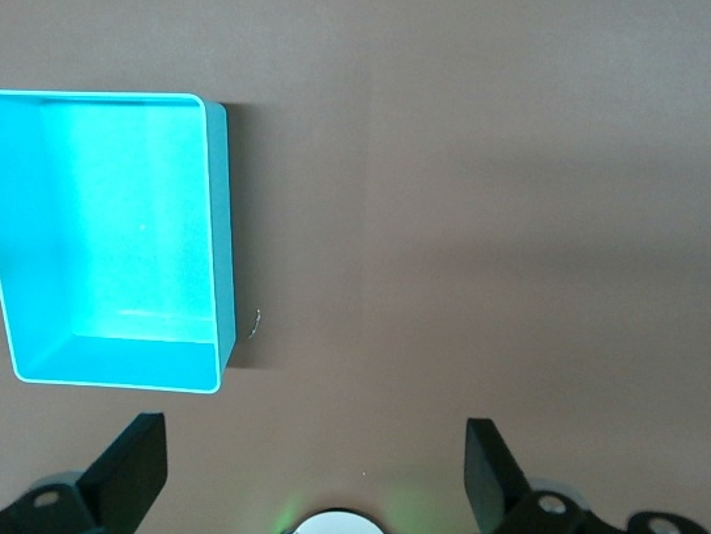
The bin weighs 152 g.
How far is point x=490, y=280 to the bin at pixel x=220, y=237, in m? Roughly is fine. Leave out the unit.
0.33
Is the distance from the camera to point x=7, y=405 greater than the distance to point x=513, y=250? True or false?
true
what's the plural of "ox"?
oxen
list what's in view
blue bin, black gripper fingers, white rounded object at the bottom edge
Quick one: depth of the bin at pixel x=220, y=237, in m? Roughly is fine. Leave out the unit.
0.58
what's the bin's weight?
152 g
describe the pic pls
An empty bright blue bin sits at the left on a plain grey-brown surface, with black gripper fingers and part of a white rounded object along the bottom edge.
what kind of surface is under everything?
plain grey-brown flat surface
